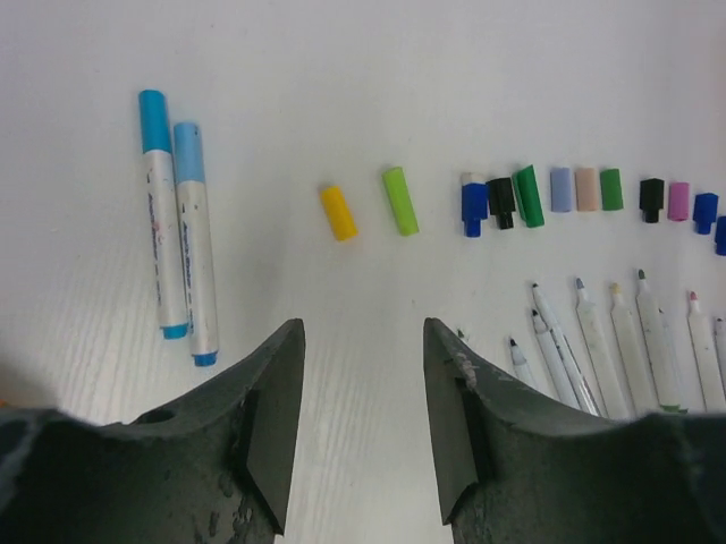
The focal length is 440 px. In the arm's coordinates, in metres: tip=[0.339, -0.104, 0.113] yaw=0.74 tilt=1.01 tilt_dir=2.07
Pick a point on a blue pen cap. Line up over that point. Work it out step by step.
Blue pen cap: pixel (152, 102)
Going straight down, the gripper lands at: (300, 322)
Gap right in the image ≈ -0.076 m
Gap up in the image ≈ 0.108 m
Image right, in the arm's axes = (cos(yaw), sin(yaw)) = (cos(0.74), sin(0.74)) = (0.738, 0.674)
Image up, in the arm's axes = (-sin(yaw), cos(yaw)) = (-0.674, 0.738)
Move = gap right · image right + gap up · image up = -0.076 · (0.738, 0.674) + 0.108 · (-0.674, 0.738) = (-0.129, 0.028) m
Target = tip + move = (0.339, -0.104) + (-0.129, 0.028) = (0.210, -0.076) m
Distance to move = √((-0.129)² + 0.028²) = 0.132 m
Lined up to begin with (within 0.02 m)? 0.132 ≥ 0.02, so no
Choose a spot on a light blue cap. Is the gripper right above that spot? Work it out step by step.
Light blue cap: pixel (187, 135)
Going straight down, the gripper lands at: (300, 322)
Gap right in the image ≈ -0.059 m
Gap up in the image ≈ 0.094 m
Image right, in the arm's axes = (cos(yaw), sin(yaw)) = (cos(0.74), sin(0.74)) = (0.738, 0.674)
Image up, in the arm's axes = (-sin(yaw), cos(yaw)) = (-0.674, 0.738)
Move = gap right · image right + gap up · image up = -0.059 · (0.738, 0.674) + 0.094 · (-0.674, 0.738) = (-0.107, 0.030) m
Target = tip + move = (0.339, -0.104) + (-0.107, 0.030) = (0.232, -0.074) m
Distance to move = √((-0.107)² + 0.030²) = 0.111 m
Lined up (within 0.02 m)? 0.111 ≥ 0.02, so no
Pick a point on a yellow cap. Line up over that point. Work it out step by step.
Yellow cap: pixel (331, 195)
Going straight down, the gripper lands at: (300, 322)
Gap right in the image ≈ 0.016 m
Gap up in the image ≈ 0.071 m
Image right, in the arm's axes = (cos(yaw), sin(yaw)) = (cos(0.74), sin(0.74)) = (0.738, 0.674)
Image up, in the arm's axes = (-sin(yaw), cos(yaw)) = (-0.674, 0.738)
Move = gap right · image right + gap up · image up = 0.016 · (0.738, 0.674) + 0.071 · (-0.674, 0.738) = (-0.036, 0.063) m
Target = tip + move = (0.339, -0.104) + (-0.036, 0.063) = (0.303, -0.041) m
Distance to move = √((-0.036)² + 0.063²) = 0.073 m
Lined up to begin with (within 0.02 m)? 0.073 ≥ 0.02, so no
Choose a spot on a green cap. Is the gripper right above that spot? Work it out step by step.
Green cap: pixel (394, 180)
Going straight down, the gripper lands at: (300, 322)
Gap right in the image ≈ 0.053 m
Gap up in the image ≈ 0.082 m
Image right, in the arm's axes = (cos(yaw), sin(yaw)) = (cos(0.74), sin(0.74)) = (0.738, 0.674)
Image up, in the arm's axes = (-sin(yaw), cos(yaw)) = (-0.674, 0.738)
Move = gap right · image right + gap up · image up = 0.053 · (0.738, 0.674) + 0.082 · (-0.674, 0.738) = (-0.016, 0.096) m
Target = tip + move = (0.339, -0.104) + (-0.016, 0.096) = (0.323, -0.008) m
Distance to move = √((-0.016)² + 0.096²) = 0.097 m
Lined up (within 0.02 m)? 0.097 ≥ 0.02, so no
